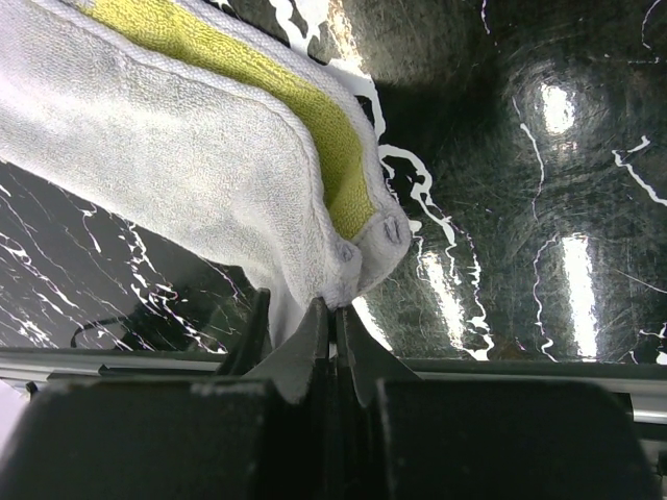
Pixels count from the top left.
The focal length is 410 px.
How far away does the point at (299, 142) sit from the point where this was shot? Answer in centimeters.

about 15.5 centimeters

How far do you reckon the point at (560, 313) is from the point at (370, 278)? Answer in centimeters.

about 10.1 centimeters

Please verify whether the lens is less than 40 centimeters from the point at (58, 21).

yes

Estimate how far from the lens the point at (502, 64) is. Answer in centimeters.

about 13.0 centimeters

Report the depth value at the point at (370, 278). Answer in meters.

about 0.159 meters

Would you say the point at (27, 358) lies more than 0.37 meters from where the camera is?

yes

